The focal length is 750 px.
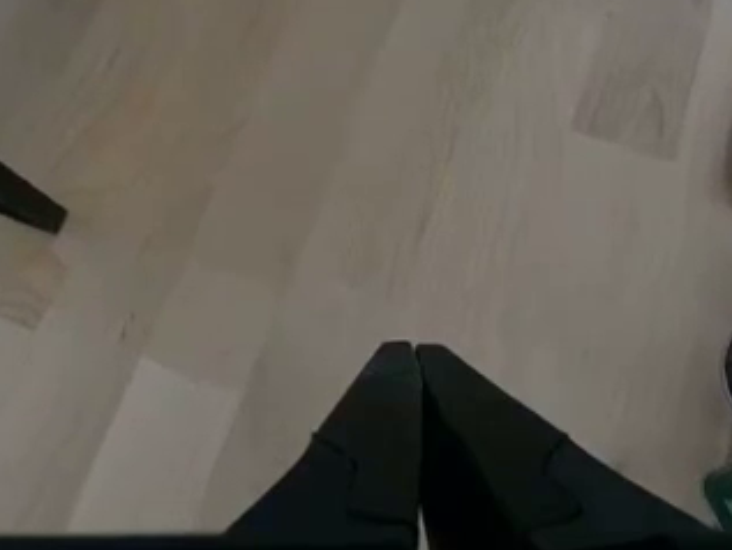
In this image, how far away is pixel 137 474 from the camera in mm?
274

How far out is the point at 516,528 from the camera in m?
0.062

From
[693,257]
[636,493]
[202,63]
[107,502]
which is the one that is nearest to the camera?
[636,493]

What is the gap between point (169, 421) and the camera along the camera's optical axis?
0.279m

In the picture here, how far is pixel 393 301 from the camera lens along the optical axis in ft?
0.951

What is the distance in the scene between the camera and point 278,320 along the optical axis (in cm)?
28.9

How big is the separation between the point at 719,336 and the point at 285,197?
17.6 cm

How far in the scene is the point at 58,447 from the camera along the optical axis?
277 millimetres

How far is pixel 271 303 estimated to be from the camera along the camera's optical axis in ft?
0.954

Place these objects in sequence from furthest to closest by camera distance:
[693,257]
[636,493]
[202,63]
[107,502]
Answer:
[202,63] > [693,257] > [107,502] > [636,493]

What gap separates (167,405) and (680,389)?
19.0 cm

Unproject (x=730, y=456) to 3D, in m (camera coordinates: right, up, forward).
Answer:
(0.131, -0.065, 0.271)

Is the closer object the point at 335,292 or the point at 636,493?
the point at 636,493

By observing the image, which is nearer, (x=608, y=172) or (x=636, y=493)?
(x=636, y=493)

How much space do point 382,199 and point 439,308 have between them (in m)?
0.050

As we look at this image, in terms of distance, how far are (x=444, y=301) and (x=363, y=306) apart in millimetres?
31

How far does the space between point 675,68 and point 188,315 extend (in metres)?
0.227

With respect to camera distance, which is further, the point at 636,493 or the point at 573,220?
the point at 573,220

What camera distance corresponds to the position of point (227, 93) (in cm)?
31.8

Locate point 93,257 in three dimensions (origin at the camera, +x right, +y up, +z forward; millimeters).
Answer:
(-110, 7, 298)

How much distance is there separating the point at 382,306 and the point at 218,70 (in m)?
0.126

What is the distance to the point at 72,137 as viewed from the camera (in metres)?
0.313

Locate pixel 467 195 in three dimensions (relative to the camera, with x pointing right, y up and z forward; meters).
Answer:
(0.041, 0.032, 0.302)
